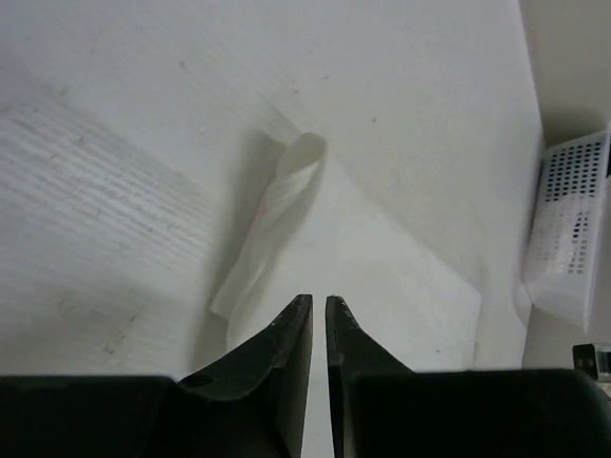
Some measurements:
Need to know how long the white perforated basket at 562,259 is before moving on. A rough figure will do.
32 cm.
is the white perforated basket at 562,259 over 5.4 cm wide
yes
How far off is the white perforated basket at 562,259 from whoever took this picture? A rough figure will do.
It's roughly 68 cm from the lens.
